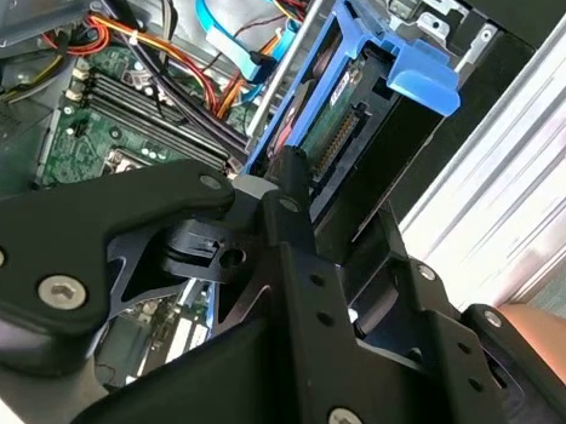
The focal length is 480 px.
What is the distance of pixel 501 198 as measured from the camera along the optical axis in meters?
0.464

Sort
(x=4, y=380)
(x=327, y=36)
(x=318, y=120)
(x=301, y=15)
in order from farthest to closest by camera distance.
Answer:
(x=301, y=15) > (x=327, y=36) > (x=318, y=120) > (x=4, y=380)

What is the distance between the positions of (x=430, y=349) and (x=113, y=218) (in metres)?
0.065

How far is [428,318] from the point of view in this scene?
9.9cm

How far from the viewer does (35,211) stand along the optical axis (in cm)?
8.0

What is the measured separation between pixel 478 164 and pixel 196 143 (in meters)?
0.261

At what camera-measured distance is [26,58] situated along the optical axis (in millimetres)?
399

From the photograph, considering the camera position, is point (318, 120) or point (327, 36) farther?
point (327, 36)

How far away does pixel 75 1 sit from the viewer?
352 millimetres

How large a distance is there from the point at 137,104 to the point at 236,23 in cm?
10.8

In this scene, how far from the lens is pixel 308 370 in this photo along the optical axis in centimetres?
6.9

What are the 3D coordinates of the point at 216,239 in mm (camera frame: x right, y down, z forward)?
(-15, 6, 109)

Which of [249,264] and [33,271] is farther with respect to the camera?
[249,264]

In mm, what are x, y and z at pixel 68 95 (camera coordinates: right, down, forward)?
(-177, -96, 401)

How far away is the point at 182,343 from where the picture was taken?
500 millimetres

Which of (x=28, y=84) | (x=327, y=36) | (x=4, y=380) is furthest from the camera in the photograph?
(x=28, y=84)

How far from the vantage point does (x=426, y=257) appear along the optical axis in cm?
50.3

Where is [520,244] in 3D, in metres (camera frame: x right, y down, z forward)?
(0.246, 0.033, 0.489)

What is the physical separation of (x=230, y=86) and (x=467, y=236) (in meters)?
0.289

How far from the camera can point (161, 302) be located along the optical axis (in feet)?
1.729

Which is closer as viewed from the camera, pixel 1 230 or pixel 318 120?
pixel 1 230

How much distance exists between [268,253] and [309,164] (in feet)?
0.176

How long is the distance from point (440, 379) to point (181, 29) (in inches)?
15.14
